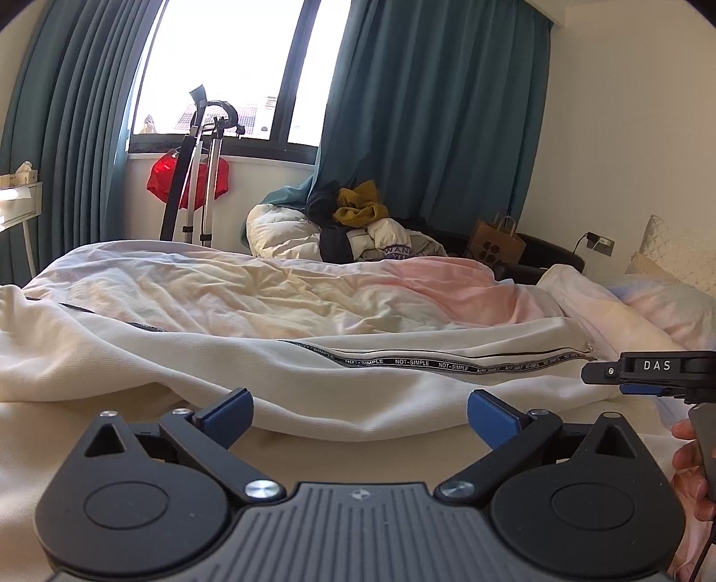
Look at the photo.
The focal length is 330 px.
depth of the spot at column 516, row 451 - 0.07m.
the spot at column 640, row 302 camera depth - 0.76m.
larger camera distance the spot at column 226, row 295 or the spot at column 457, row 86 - The spot at column 457, row 86.
